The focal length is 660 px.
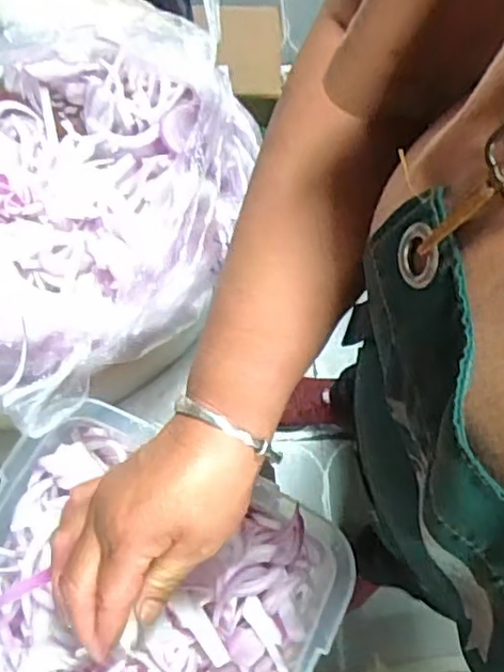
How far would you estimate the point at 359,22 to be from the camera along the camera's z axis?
0.268 meters

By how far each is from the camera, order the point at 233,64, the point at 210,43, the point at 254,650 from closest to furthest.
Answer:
1. the point at 254,650
2. the point at 210,43
3. the point at 233,64

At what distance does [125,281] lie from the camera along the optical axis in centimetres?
51.8

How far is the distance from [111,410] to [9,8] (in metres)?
0.328

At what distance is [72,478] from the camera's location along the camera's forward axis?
1.503 feet

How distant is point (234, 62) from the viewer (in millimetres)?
1180

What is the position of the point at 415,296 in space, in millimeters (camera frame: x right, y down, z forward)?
(60, -14, 243)

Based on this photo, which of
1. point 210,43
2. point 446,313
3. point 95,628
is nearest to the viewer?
point 446,313

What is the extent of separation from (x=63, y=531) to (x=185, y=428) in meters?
0.094

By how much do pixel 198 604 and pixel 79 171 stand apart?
34.7cm

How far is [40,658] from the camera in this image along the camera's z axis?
0.401 m

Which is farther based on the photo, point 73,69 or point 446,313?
point 73,69

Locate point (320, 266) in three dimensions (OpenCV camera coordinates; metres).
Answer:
(0.035, -0.034, 0.338)

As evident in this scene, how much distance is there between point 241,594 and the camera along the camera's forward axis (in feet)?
1.411

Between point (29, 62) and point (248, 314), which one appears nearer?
point (248, 314)

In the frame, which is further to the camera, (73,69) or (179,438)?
(73,69)

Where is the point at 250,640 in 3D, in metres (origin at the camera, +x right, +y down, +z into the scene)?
(-0.001, 0.201, 0.423)

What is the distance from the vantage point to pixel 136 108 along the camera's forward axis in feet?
1.753

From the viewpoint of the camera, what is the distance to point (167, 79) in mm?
530

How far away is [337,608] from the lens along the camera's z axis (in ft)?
1.387

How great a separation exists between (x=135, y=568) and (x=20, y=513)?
0.158m

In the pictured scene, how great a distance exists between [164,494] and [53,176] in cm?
31.3

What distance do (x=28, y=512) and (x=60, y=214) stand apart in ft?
0.770
